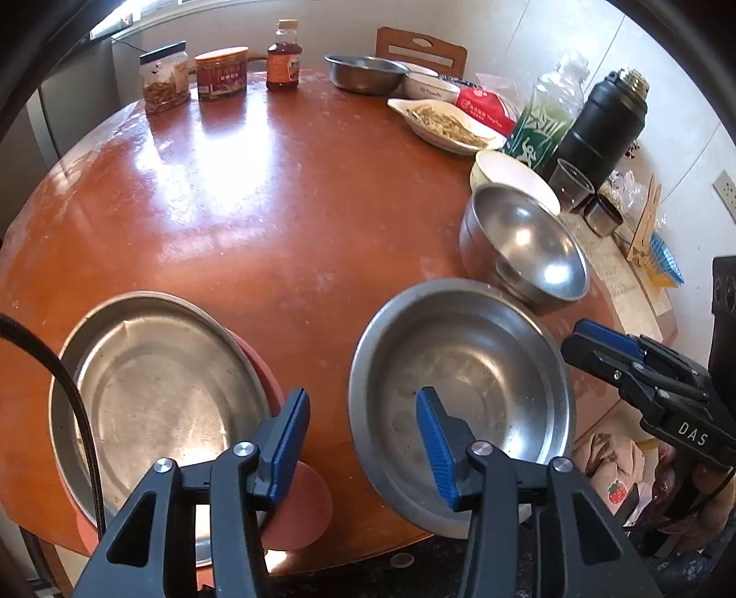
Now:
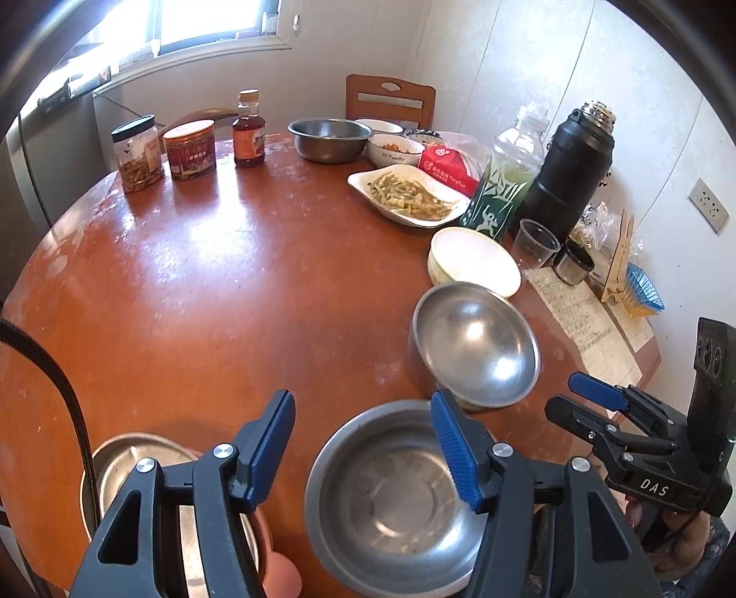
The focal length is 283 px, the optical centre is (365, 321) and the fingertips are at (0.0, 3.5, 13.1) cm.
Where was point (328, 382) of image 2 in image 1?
[370, 267]
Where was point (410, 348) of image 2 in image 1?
[464, 234]
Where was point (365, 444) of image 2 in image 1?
[409, 334]
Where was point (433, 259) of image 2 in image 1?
[478, 171]
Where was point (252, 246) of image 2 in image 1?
[286, 151]
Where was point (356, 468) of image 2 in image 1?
[400, 362]
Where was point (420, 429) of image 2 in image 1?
[471, 318]
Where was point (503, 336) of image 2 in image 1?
[550, 245]
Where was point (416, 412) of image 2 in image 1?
[469, 295]
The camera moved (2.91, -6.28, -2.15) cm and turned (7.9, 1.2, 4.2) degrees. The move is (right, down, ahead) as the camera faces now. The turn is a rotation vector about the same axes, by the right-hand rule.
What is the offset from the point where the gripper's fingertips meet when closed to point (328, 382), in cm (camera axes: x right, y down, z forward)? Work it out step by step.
Match in image 1: (370, 267)
Lens distortion: small
Corrected for the turn = (370, 267) rotated by (-7.9, -1.2, -4.2) degrees = (362, 307)
Parallax in y = 307 - 382 = -75 px
Pixels from centre = 307 - 321 = -14 px
Depth = (focal length * move down - pixels from centre * move ahead) / parallax = (283 * (-6.28) - (-14) * (-2.15)) / (-75) = (-1777.24 - 30.1) / (-75) = -1807.34 / (-75) = 24.1 cm
Right of the camera = (x - centre x) * depth / focal length = (328 - 365) * 24.1 / 283 = -3.2 cm
Down from the camera = (y - centre y) * depth / focal length = (382 - 321) * 24.1 / 283 = 5.2 cm
Offset = (right, down, depth) - fingertips = (-3.2, 5.2, 24.1) - (0.0, 3.5, 13.1) = (-3.2, 1.7, 11.0) cm
Between the fingers? no
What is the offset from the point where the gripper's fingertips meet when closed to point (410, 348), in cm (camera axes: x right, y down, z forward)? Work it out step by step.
Match in image 1: (464, 234)
Lens distortion: too large to triangulate
Depth by eye ~ 21.4 cm
Right of the camera = (x - centre x) * depth / focal length = (410 - 365) * 21.4 / 283 = 3.4 cm
Down from the camera = (y - centre y) * depth / focal length = (348 - 321) * 21.4 / 283 = 2.0 cm
Offset = (right, down, depth) - fingertips = (3.4, 2.0, 21.4) - (0.0, 3.5, 13.1) = (3.4, -1.5, 8.3) cm
Between the fingers? no
